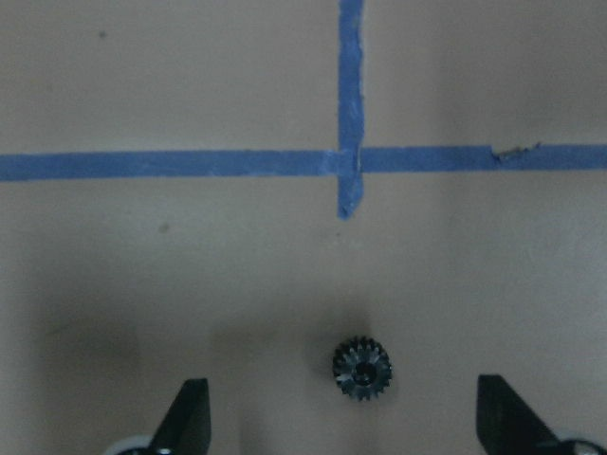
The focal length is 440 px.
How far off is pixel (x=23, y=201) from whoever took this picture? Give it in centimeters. Looks like 16.5 cm.
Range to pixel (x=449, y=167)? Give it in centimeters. It's roughly 17.0 cm from the lens.
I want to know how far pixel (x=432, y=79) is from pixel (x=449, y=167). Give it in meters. It's about 0.034 m.
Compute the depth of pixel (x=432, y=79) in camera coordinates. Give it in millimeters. 167 mm from the camera.
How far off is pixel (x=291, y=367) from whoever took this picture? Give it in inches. 6.8 in, roughly.
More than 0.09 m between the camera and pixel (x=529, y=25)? yes
